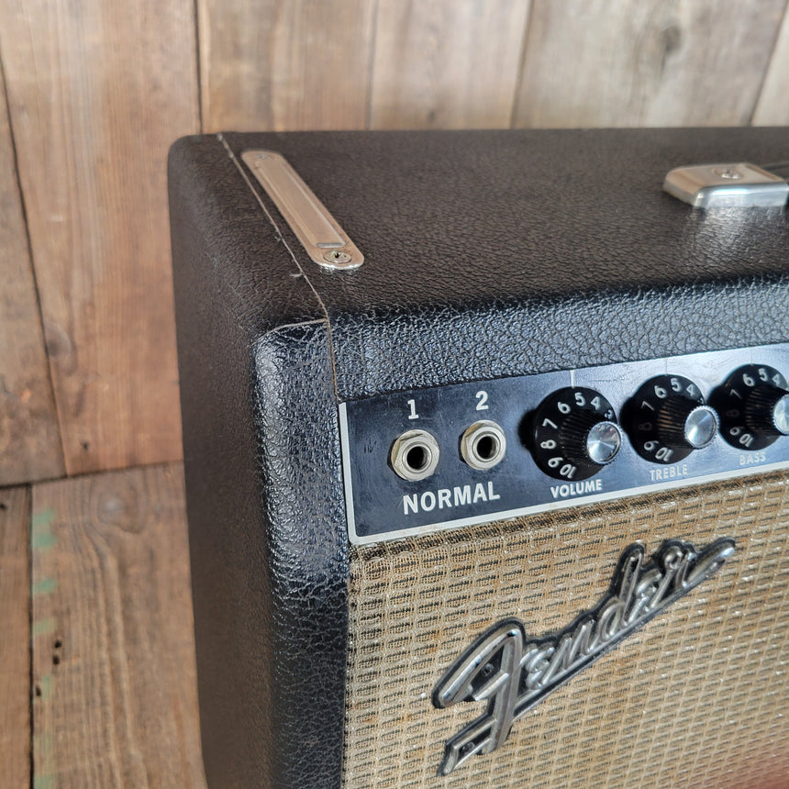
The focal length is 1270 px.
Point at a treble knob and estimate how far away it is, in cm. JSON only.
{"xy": [670, 419], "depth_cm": 43.7}
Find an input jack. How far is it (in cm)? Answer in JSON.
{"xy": [483, 445], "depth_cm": 42.8}
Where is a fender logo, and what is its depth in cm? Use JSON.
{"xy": [568, 648], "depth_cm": 45.6}
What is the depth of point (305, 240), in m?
0.440
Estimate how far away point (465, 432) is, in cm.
42.4
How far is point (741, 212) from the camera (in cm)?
50.4
